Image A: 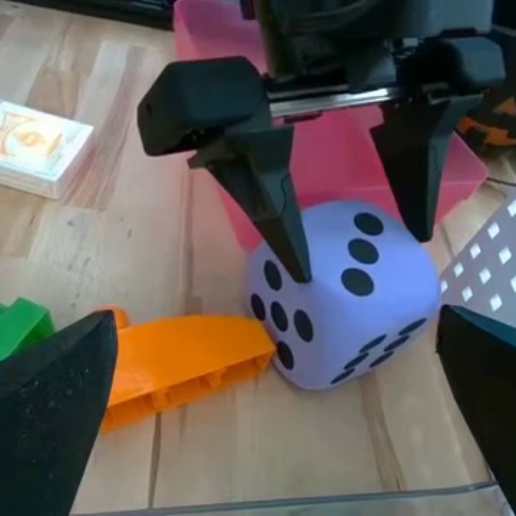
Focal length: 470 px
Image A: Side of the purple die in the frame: right.
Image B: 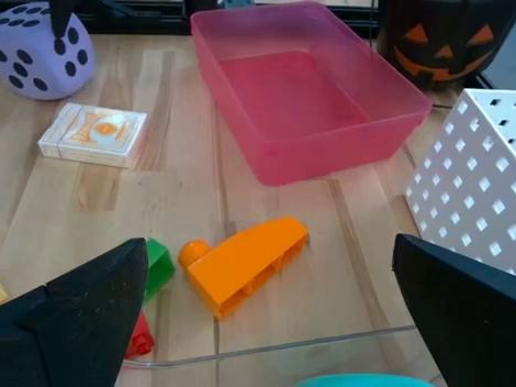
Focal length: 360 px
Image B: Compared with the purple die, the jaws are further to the right in the image.
